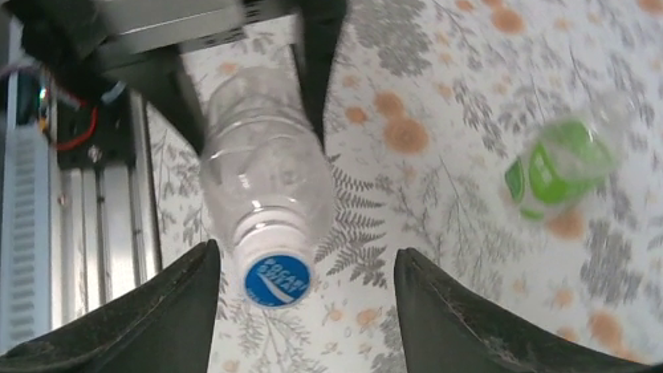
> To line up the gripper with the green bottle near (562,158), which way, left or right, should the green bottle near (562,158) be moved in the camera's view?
left
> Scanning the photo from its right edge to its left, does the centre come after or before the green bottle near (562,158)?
after
